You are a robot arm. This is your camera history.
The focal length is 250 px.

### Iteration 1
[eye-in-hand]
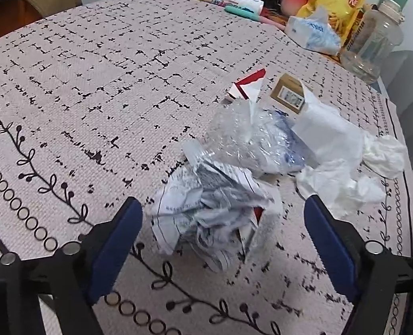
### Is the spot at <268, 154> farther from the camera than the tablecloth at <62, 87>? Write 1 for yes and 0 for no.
0

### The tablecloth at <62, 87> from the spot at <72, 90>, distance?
1.5 cm

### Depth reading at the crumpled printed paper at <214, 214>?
13.7 cm

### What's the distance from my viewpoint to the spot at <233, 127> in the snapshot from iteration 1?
18.7 cm

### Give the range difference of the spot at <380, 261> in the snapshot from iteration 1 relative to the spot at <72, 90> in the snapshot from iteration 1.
-15.8 cm


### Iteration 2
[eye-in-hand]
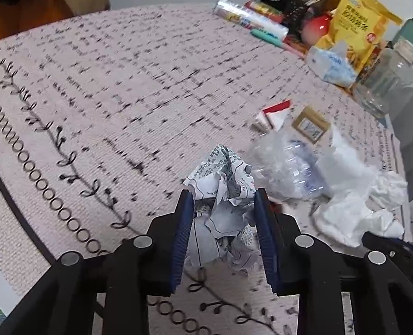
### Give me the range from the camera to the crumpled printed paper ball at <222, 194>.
13.0 cm

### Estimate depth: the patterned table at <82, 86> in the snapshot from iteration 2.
24.0 cm

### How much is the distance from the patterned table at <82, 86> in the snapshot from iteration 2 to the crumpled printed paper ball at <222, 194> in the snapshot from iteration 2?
21.1 cm

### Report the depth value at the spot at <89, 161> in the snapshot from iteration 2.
19.4 cm

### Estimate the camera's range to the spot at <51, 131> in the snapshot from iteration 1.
18.7 cm

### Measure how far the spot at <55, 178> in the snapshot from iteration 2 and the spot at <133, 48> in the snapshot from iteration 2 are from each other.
23.5 cm

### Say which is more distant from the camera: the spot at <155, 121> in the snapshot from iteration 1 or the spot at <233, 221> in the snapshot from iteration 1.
the spot at <155, 121> in the snapshot from iteration 1

